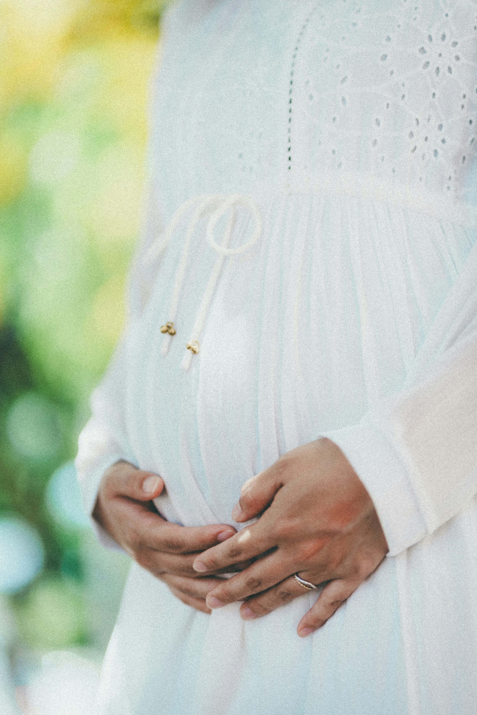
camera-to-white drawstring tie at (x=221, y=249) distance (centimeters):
75.5
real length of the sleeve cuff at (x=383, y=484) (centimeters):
9.9
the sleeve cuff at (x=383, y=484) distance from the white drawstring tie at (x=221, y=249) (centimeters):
27.4
